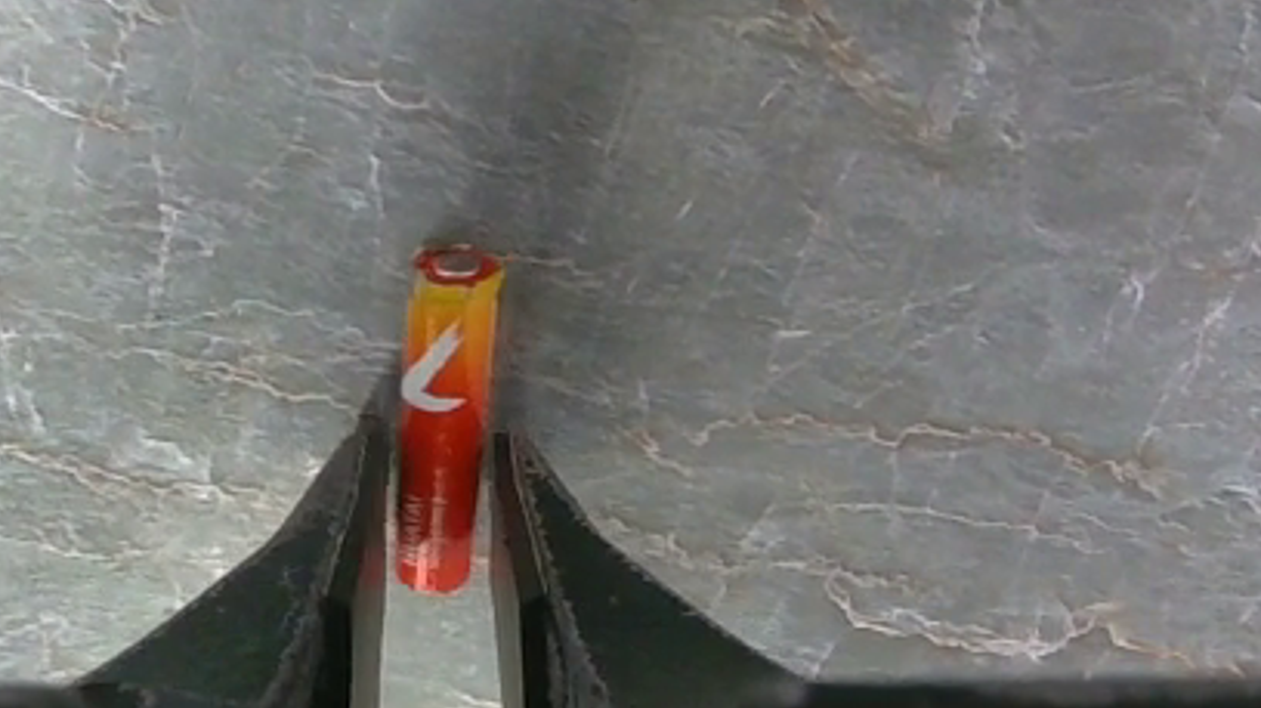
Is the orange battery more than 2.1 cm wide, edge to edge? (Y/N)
N

